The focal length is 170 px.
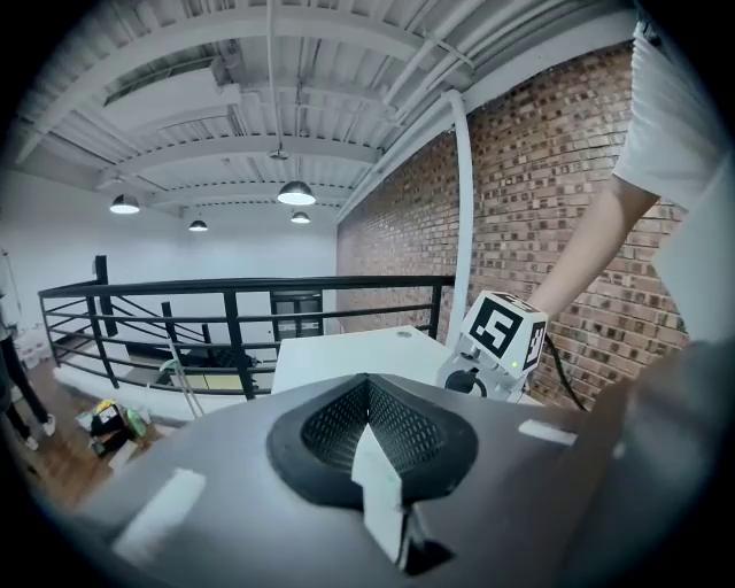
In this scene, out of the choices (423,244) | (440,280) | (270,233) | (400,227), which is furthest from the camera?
(270,233)

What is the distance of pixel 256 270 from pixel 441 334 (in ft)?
18.15

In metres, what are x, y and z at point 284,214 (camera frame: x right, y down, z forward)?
(-2.636, -2.467, 4.978)

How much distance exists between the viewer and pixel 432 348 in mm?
630

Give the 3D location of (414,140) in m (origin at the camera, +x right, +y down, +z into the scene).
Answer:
(0.559, -1.796, 1.647)

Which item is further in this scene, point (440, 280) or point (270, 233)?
point (270, 233)

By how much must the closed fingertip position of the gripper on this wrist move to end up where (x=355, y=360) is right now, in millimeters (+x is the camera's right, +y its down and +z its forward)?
(-46, 176, 445)

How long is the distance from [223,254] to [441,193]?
5.96 meters

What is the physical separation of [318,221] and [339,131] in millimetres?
3542

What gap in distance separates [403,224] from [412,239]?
295 millimetres

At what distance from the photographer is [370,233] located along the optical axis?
3165 millimetres

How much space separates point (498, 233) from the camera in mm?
962

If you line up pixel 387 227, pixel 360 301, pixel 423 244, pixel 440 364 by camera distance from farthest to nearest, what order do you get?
pixel 360 301 → pixel 387 227 → pixel 423 244 → pixel 440 364

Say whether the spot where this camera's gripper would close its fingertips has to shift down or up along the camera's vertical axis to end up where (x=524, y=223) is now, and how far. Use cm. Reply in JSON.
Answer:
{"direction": "up", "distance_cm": 46.1}

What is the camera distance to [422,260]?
1781 mm

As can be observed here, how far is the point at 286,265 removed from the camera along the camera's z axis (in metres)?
5.26

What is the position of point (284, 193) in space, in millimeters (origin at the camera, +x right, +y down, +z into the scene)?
(-1043, -1238, 1905)

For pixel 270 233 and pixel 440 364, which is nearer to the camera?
pixel 440 364

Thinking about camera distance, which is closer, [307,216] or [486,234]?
[486,234]

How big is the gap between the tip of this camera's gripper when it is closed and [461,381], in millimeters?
174

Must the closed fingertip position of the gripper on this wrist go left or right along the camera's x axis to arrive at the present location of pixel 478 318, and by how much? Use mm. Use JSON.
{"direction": "right", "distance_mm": 123}

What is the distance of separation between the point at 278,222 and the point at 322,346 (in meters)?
5.60

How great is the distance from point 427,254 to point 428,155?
1072 millimetres

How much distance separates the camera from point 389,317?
2.50m

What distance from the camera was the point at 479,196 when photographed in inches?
41.71

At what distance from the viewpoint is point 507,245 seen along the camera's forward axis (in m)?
0.92

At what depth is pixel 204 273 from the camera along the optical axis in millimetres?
4271
